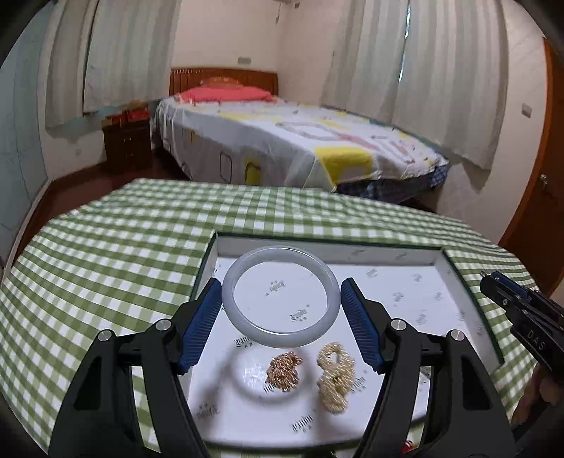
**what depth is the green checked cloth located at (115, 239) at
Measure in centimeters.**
24.9cm.

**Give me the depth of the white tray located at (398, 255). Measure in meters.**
0.268m.

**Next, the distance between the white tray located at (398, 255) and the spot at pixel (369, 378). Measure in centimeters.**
17.4cm.

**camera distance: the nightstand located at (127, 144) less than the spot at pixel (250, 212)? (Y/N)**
N.

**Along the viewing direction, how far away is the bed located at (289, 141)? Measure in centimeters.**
50.0cm.

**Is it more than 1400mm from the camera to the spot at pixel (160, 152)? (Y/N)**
Y.

